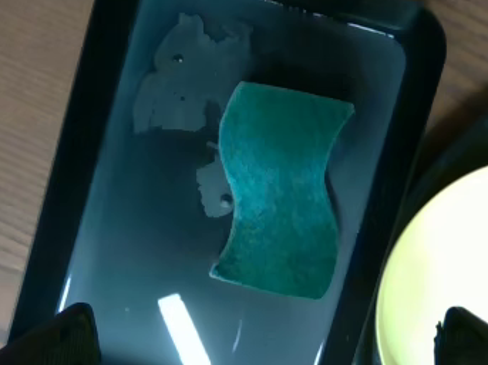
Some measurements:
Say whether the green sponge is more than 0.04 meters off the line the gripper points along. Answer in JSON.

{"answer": false}

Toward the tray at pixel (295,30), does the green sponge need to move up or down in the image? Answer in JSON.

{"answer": "up"}

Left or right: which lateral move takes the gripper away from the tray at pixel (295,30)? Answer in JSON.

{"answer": "left"}

